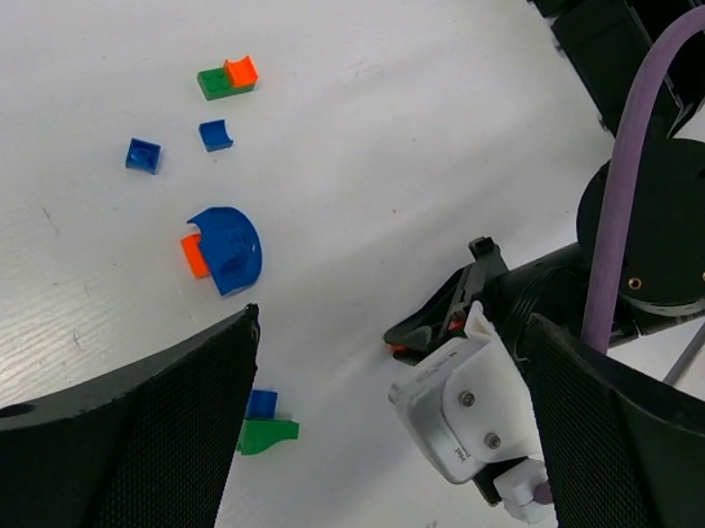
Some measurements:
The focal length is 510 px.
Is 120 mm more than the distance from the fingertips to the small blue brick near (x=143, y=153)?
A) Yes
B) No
B
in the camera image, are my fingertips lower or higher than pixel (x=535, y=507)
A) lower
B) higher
B
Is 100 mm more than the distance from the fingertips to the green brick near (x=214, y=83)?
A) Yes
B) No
B
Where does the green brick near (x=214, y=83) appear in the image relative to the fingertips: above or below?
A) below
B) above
B
